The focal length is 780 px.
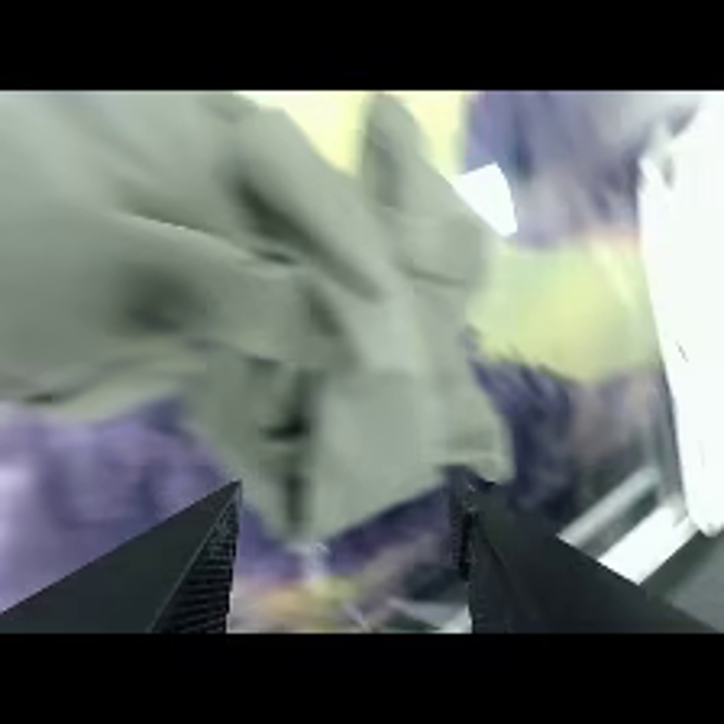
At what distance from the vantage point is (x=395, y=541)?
0.510 metres

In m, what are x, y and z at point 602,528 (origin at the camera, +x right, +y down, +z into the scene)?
(0.222, 0.129, 0.647)

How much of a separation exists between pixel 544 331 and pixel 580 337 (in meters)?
0.043

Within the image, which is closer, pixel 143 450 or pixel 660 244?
pixel 143 450

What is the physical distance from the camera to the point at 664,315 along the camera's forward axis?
65.3cm

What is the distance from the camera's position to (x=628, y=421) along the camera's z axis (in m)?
0.648

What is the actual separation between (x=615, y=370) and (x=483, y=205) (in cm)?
20.4

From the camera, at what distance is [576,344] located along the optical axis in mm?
591

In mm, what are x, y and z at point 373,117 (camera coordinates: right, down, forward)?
(21, -147, 446)

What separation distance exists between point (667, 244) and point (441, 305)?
0.880 feet

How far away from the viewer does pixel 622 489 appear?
656 mm

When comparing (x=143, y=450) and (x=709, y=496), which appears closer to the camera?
(x=143, y=450)

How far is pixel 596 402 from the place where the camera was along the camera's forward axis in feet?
2.028

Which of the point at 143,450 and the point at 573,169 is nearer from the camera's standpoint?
the point at 143,450

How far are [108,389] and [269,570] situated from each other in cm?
14.9

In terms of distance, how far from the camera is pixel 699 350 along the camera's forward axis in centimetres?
69.3

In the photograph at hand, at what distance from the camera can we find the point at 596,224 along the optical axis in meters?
0.582

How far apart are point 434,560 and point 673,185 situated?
0.364m

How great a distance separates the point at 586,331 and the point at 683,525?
0.250 metres

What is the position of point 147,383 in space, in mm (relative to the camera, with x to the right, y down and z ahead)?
(-95, 5, 389)

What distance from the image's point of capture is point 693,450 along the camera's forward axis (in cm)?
70.4
